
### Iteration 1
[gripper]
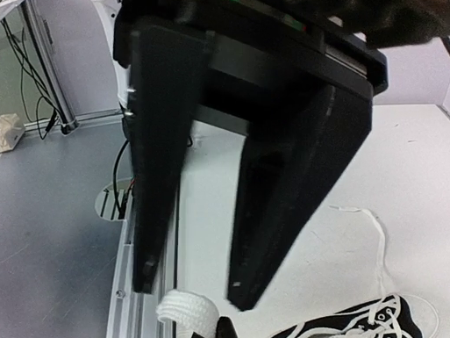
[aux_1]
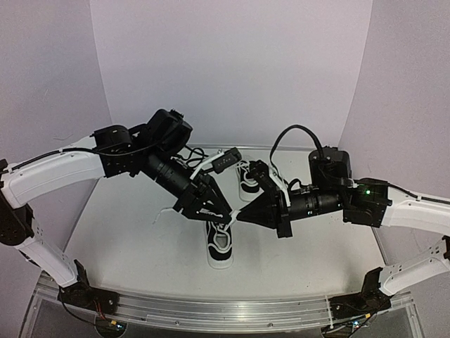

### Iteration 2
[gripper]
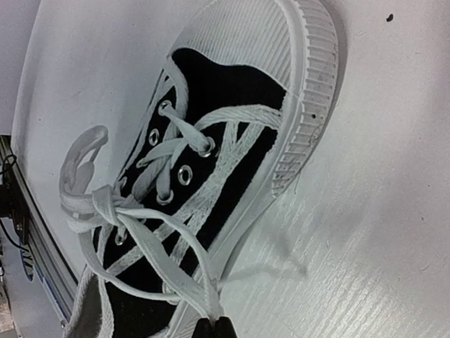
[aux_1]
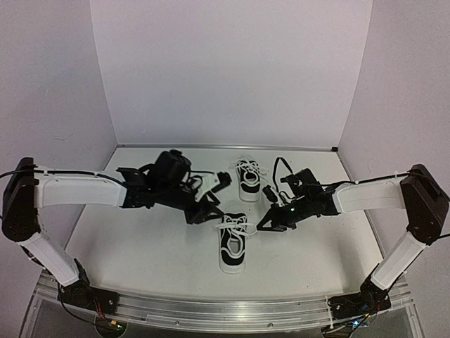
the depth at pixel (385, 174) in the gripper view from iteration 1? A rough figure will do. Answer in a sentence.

The photo places pixel (385, 174) in the gripper view from iteration 1 at a depth of 21in.

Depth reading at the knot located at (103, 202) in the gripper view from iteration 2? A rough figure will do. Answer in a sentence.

The knot located at (103, 202) in the gripper view from iteration 2 has a depth from the camera of 5in.

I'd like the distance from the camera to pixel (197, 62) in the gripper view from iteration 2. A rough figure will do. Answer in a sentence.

The z-distance from the camera to pixel (197, 62) in the gripper view from iteration 2 is 5in.

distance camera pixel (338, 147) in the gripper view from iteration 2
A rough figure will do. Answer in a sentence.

Pixel (338, 147) in the gripper view from iteration 2 sits 5in from the camera.

